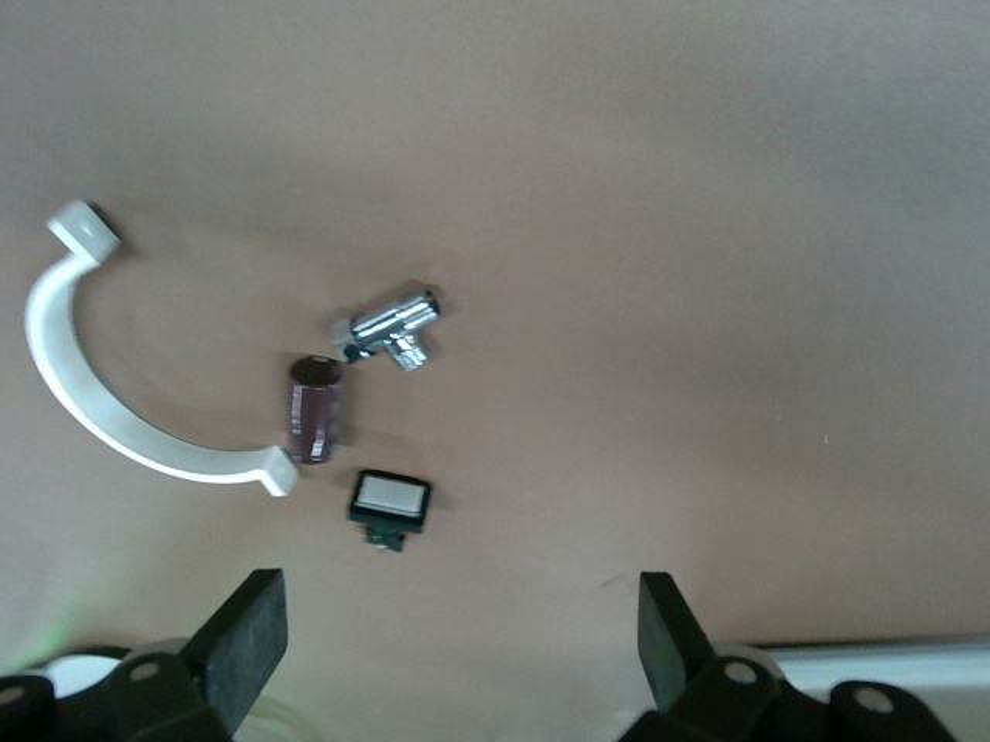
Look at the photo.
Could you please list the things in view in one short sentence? There is a white curved bracket, a shiny metal T-shaped fitting, a dark cylinder, a small black and green part with a pale face, and two black gripper fingers.
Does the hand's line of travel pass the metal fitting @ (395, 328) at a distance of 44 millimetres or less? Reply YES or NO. NO
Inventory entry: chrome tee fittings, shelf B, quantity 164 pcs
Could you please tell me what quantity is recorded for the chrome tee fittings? 164 pcs
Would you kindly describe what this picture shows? A robot's black gripper fingers are at the bottom edge of a view of a plain beige-grey surface with a few small parts lying on its left side.
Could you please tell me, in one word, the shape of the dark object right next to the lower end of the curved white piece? Cylinder
